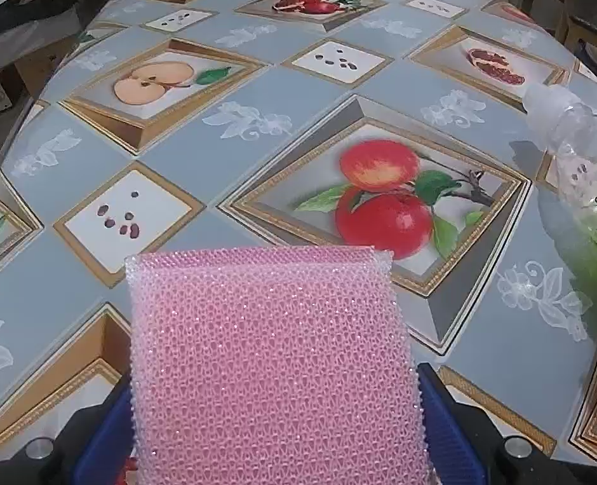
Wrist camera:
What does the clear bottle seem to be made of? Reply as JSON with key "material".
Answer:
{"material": "plastic"}
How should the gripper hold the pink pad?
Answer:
Grip both sides gently but firmly.
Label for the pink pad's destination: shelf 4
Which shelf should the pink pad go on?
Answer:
The pink pad should go on shelf 4.
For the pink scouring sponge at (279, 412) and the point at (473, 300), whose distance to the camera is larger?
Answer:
It's the point at (473, 300).
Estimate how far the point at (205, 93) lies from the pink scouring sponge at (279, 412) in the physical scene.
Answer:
Around 24.3 cm, point to point.
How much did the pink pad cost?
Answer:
Can't tell from the photo.
